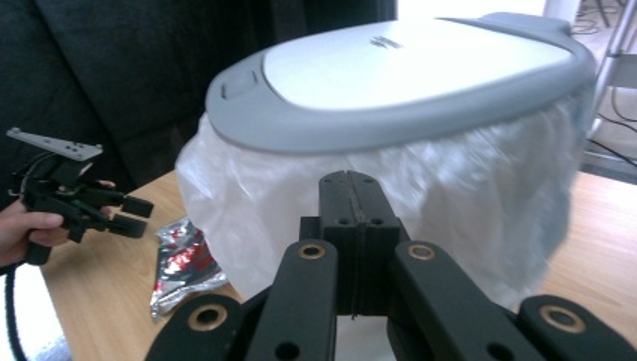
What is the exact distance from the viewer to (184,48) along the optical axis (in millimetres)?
1311

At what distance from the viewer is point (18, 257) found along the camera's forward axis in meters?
0.40

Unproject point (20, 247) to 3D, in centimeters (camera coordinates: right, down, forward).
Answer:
(-35.8, 8.1, 39.0)

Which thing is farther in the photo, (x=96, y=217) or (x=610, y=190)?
(x=610, y=190)

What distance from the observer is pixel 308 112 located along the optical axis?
14.5 cm

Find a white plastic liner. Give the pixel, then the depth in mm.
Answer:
(481, 203), 135 mm

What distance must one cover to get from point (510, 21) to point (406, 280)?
6.98 inches

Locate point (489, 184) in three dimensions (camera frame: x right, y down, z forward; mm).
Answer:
(70, 2, 133)

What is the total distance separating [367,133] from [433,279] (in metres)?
0.08

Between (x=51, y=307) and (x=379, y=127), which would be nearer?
(x=379, y=127)

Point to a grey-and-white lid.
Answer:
(391, 68)

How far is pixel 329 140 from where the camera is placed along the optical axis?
0.433 ft

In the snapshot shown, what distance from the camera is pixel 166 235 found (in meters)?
0.46

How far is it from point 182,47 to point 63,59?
40.1 cm

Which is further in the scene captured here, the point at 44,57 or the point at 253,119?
the point at 44,57

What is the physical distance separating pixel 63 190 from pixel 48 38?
37.14 inches

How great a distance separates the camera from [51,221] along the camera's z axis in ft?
1.21

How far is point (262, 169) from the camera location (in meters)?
0.14

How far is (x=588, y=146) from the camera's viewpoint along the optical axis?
1.53 m
